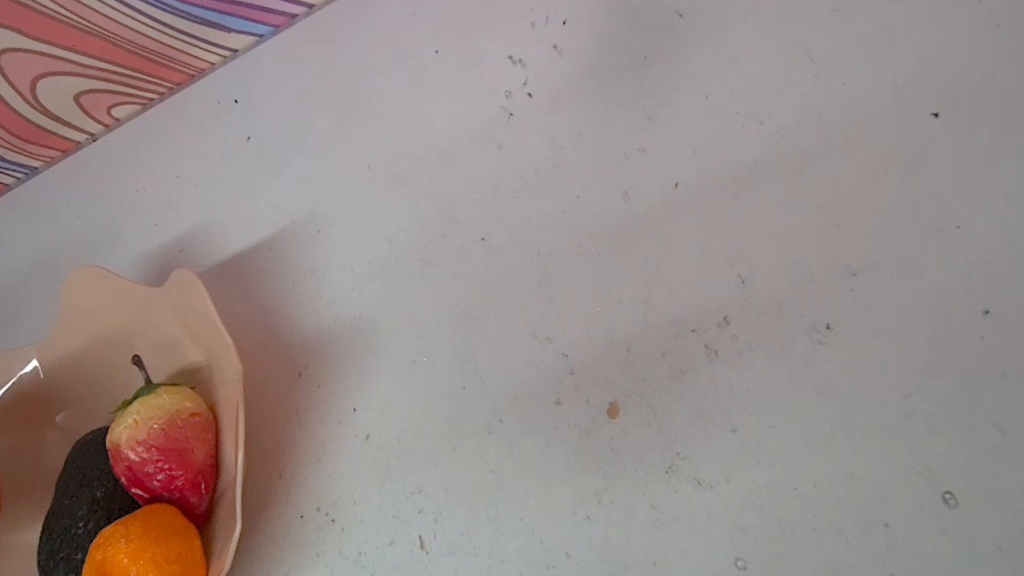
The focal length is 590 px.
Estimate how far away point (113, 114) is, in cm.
57.2
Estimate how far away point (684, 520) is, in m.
0.247
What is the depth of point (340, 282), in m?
0.368
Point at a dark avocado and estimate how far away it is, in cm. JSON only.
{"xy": [80, 509], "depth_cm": 30.7}
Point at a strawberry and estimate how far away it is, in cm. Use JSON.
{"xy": [163, 449], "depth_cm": 30.0}
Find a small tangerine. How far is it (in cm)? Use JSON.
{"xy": [144, 567], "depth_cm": 26.7}
